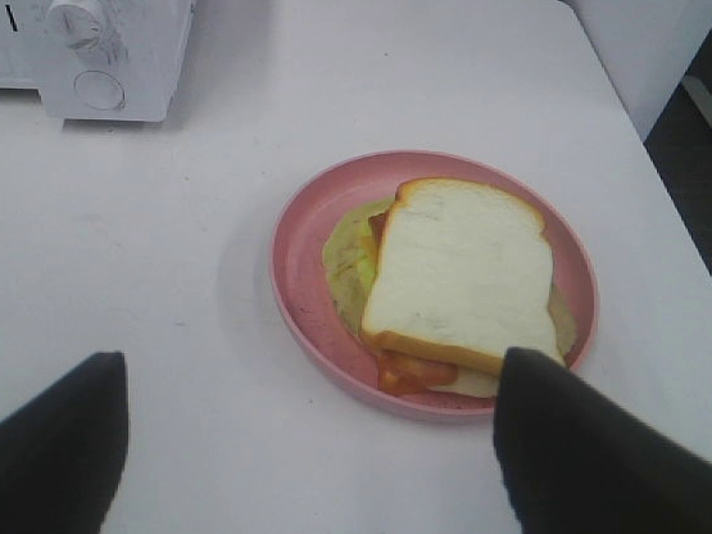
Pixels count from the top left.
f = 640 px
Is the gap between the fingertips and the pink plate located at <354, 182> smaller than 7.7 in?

No.

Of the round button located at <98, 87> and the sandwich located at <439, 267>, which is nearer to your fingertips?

sandwich

